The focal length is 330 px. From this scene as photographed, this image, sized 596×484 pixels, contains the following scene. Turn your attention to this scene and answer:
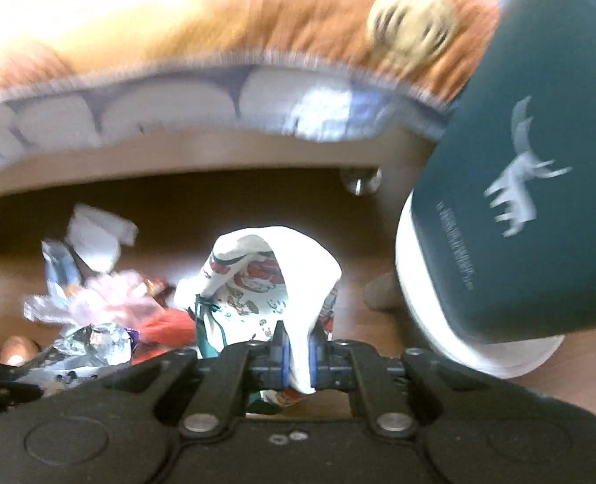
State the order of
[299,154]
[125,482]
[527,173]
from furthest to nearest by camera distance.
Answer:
[299,154], [527,173], [125,482]

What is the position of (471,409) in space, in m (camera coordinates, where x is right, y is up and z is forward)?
(0.037, -0.035, 0.056)

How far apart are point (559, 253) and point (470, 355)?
0.193m

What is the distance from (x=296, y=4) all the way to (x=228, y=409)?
0.774 feet

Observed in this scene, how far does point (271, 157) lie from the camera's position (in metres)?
0.345

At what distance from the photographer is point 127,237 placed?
503mm

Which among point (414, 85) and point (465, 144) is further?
point (414, 85)

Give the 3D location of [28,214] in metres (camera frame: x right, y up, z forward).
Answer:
(-0.567, 0.063, 0.516)

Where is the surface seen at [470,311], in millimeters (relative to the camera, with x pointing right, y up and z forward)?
(153, -61, 259)

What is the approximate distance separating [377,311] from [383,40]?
1.261ft

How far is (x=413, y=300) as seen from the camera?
1.051 feet

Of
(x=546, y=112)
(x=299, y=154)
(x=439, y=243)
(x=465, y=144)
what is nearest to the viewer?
(x=546, y=112)

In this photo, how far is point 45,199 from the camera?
52.9cm

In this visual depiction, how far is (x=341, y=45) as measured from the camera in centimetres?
20.7

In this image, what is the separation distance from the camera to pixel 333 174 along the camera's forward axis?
1.856ft

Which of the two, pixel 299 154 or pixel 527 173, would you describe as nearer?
pixel 527 173

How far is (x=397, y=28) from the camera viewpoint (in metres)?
0.198

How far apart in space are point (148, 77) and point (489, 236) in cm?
28.4

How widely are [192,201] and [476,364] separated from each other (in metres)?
0.484

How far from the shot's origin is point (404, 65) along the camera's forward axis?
0.221 meters

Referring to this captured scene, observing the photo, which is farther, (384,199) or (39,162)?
(384,199)

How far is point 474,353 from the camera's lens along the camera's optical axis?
0.968 feet

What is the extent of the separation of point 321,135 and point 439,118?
0.112 meters
